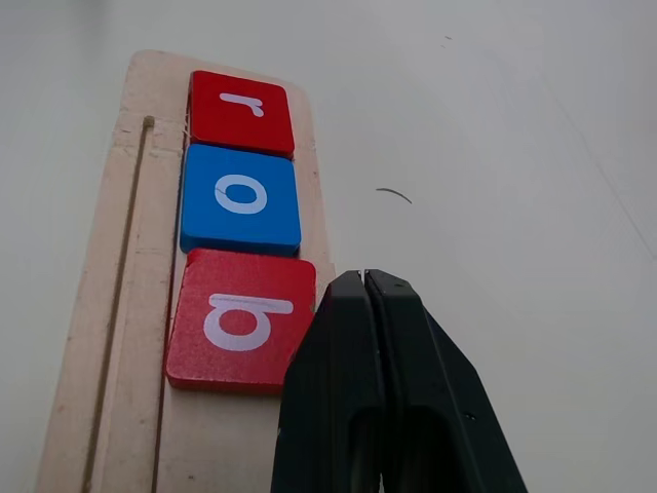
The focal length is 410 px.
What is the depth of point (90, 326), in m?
0.082
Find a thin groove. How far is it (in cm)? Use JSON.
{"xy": [147, 125], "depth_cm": 11.5}
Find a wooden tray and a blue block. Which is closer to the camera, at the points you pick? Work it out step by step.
Wooden tray: pixel (126, 433), depth ~ 7.5 cm
Blue block: pixel (240, 205), depth ~ 10.3 cm
Comparison: 7.5 < 10.3
Closer to the camera: wooden tray
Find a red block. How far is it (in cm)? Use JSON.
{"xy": [242, 320], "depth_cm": 9.0}
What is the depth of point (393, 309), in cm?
7.7
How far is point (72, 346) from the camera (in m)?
0.079
